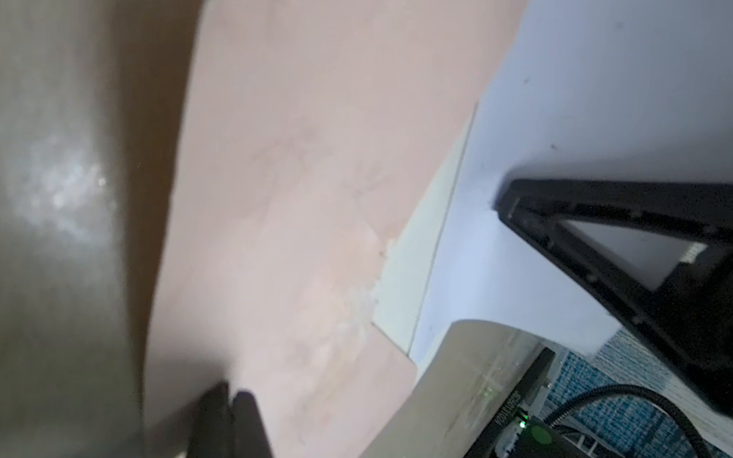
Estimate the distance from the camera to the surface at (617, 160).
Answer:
16.5 cm.
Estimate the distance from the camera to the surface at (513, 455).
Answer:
49.5 cm.
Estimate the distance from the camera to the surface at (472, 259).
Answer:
19.3 cm.
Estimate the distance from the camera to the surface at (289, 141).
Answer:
7.7 cm.
